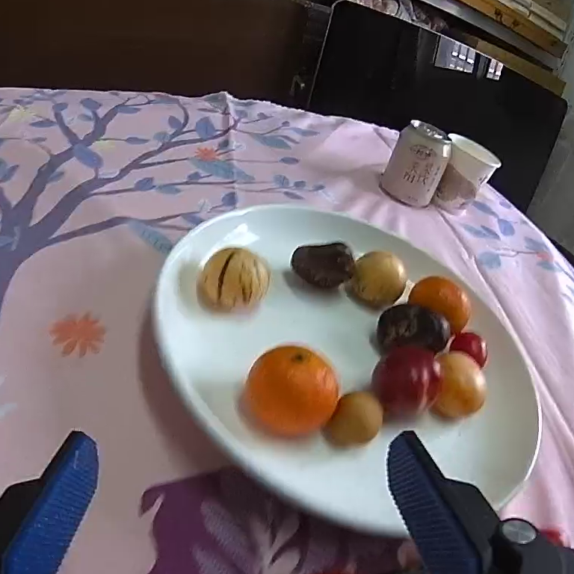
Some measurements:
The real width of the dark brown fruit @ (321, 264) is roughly 4.5 cm.
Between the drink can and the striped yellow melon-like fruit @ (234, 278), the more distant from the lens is the drink can.
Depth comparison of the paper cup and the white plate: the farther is the paper cup.
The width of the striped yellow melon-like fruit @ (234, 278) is 4.3 cm.
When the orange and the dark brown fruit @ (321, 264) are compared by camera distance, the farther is the dark brown fruit.
